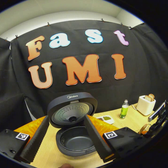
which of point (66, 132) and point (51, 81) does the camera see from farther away point (51, 81)
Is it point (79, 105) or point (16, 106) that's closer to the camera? point (79, 105)
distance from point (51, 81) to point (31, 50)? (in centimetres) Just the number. 53.4
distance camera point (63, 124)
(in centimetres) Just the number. 33.7
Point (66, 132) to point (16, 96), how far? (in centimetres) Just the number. 80.3
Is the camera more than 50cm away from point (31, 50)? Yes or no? yes
